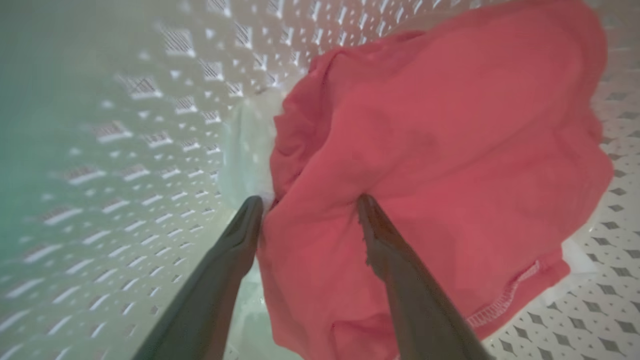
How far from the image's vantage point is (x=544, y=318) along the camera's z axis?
0.471ft

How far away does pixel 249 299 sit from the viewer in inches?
6.37

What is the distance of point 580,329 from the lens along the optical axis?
0.127m

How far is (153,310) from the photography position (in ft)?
0.417

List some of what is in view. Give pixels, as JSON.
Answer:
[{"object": "clothing", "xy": [440, 125]}]

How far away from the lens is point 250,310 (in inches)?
6.35

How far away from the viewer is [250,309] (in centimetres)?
16.1

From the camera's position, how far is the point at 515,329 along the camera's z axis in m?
0.151
